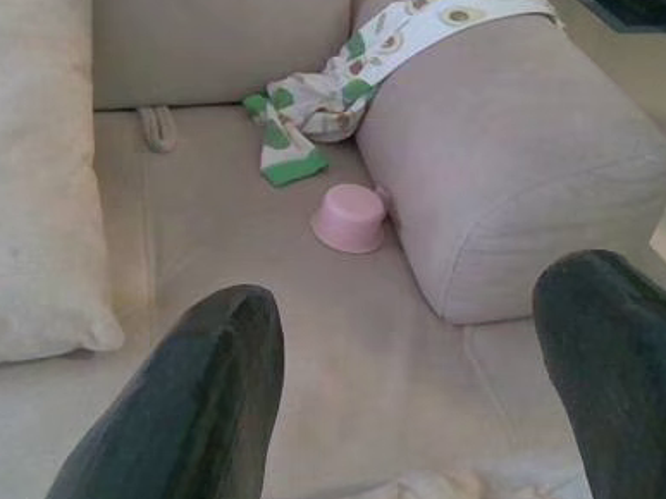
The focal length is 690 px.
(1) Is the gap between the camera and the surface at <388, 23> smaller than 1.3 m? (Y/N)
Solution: Y
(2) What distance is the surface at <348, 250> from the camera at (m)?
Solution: around 0.742 m
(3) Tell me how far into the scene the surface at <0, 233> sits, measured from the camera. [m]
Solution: around 0.552 m
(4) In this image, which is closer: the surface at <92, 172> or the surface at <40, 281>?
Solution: the surface at <40, 281>
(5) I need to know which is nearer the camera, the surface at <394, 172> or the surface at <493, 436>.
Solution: the surface at <493, 436>
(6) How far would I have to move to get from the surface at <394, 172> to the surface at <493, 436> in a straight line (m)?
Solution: around 0.304 m
